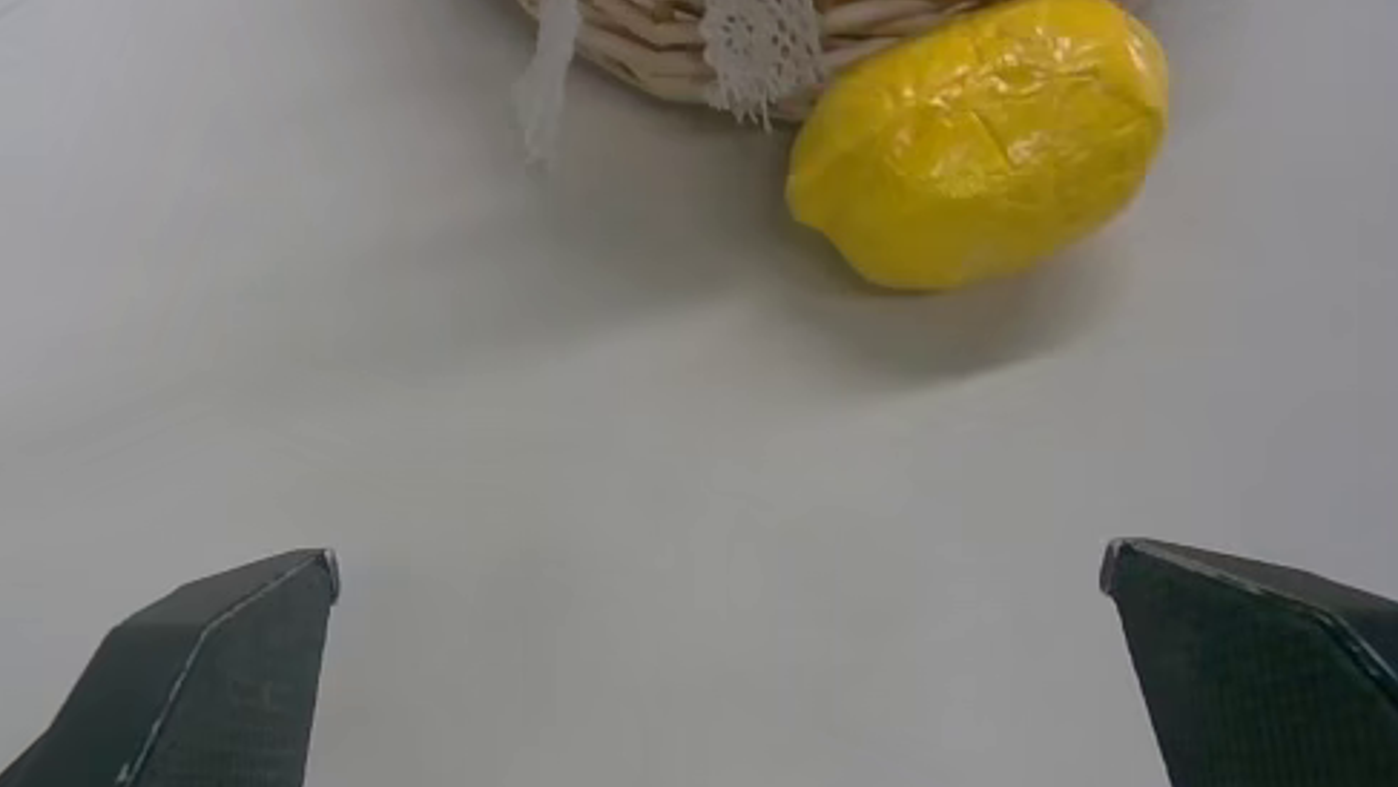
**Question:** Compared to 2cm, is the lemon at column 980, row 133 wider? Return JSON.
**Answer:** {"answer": true}

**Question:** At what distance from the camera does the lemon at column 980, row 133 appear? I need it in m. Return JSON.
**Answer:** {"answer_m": 0.207}

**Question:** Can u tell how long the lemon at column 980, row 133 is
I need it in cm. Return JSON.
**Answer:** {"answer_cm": 7.1}

